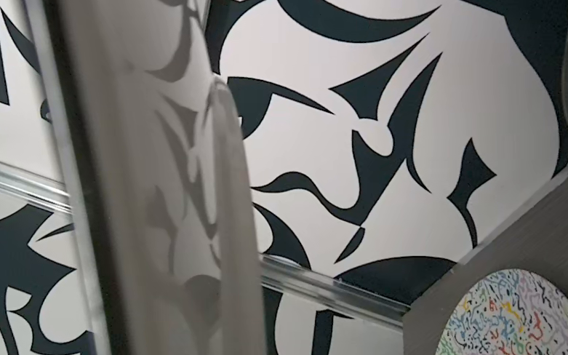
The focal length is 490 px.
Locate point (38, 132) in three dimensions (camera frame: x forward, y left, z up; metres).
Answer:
(0.660, 0.352, 0.061)

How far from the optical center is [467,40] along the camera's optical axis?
0.47 m

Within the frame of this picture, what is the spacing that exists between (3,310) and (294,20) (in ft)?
1.75

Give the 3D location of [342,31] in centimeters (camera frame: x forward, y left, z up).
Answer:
(48.3, -5.4, 13.6)

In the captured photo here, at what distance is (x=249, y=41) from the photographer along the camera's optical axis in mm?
506

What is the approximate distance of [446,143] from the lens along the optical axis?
56.7 cm

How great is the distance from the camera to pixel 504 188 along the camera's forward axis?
1.961 feet

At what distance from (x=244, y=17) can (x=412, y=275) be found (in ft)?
1.49

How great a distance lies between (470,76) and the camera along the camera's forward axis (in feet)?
1.64

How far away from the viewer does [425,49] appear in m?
0.48

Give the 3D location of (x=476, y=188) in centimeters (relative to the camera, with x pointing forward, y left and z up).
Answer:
(60.6, -22.2, -0.9)

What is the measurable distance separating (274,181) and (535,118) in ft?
1.01

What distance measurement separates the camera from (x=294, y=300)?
2.625 ft

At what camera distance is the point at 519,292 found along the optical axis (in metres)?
0.52

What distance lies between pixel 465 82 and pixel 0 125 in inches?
24.03

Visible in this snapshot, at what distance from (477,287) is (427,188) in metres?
0.12

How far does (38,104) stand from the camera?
61.6cm

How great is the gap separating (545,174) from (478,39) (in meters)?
0.19
